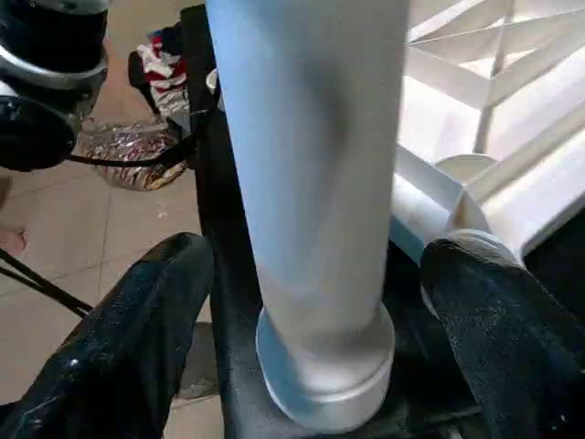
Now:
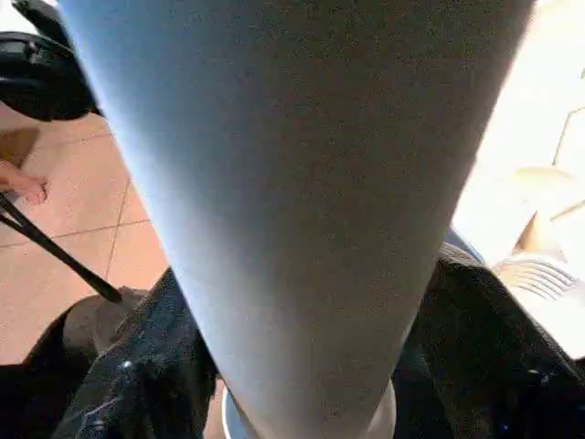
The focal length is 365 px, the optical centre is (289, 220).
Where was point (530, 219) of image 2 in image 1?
[461, 200]
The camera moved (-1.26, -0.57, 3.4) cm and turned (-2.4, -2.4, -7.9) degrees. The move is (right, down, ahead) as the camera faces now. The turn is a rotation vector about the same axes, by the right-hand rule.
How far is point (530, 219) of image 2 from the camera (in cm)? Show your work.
In image 1: (461, 200)
Lens distortion: small
With the camera's turn undone = (461, 200) rotated by (2.4, 2.4, 7.9) degrees = (483, 210)
Shift in x = 483 - 530 = -47 px
Pixels from centre = 483 - 289 = 194 px
Depth = (focal length × move right - pixels from centre × move ahead) / shift = (365 × (-1.26) - 194 × 3.4) / (-47) = (-459.9 - 659.6) / (-47) = -1119.5 / (-47) = 23.8 cm
